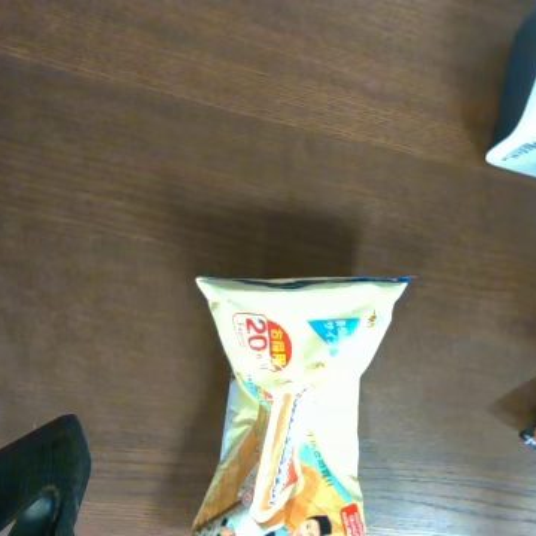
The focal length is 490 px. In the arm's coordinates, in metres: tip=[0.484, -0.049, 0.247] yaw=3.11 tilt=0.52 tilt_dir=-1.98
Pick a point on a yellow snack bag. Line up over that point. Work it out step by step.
Yellow snack bag: pixel (302, 326)
Where the gripper would land: (260, 335)
Error right in the image ≈ 0.025 m
Error up in the image ≈ 0.004 m
Image right, in the arm's axes = (cos(yaw), sin(yaw)) = (cos(3.11), sin(3.11)) = (-1.000, 0.032)
Image up, in the arm's axes = (-sin(yaw), cos(yaw)) = (-0.032, -1.000)
Move = error right × image right + error up × image up = 0.025 × (-1.000, 0.032) + 0.004 × (-0.032, -1.000) = (-0.025, -0.003) m
Target = tip + move = (0.484, -0.049) + (-0.025, -0.003) = (0.459, -0.052) m
Length of the move = √((-0.025)² + (-0.003)²) = 0.025 m
Lined up before the move (within 0.02 m)? 0.025 ≥ 0.02, so no
